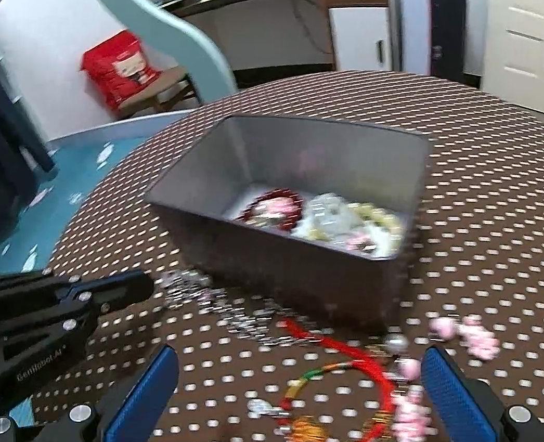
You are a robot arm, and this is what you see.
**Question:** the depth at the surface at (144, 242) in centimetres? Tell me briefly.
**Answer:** Approximately 25.6 cm.

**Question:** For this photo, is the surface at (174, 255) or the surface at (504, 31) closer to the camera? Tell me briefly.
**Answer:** That's the surface at (174, 255).

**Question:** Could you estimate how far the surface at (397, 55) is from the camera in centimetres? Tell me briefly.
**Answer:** Maybe 138.1 cm.

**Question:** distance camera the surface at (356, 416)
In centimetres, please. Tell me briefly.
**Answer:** Approximately 12.9 cm.

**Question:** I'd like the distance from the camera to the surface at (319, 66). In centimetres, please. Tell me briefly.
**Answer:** The surface at (319, 66) sits about 207.8 cm away.

